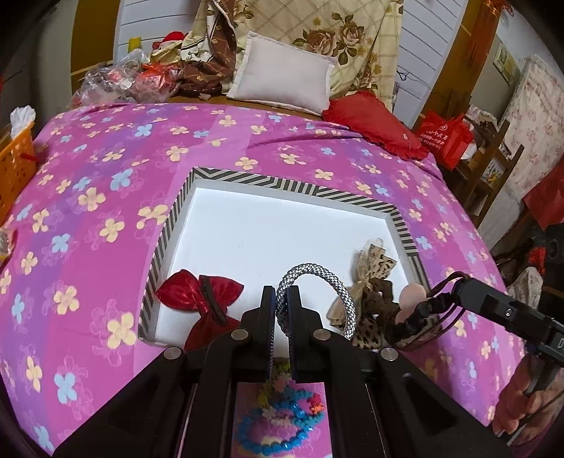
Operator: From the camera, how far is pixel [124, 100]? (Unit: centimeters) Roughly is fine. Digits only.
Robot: 48
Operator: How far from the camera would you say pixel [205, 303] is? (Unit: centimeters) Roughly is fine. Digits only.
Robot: 17
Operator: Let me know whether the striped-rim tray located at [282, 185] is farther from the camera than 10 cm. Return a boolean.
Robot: true
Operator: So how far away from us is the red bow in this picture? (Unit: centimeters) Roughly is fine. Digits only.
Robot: 17
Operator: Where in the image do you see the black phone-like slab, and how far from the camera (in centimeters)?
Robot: can't see any black phone-like slab
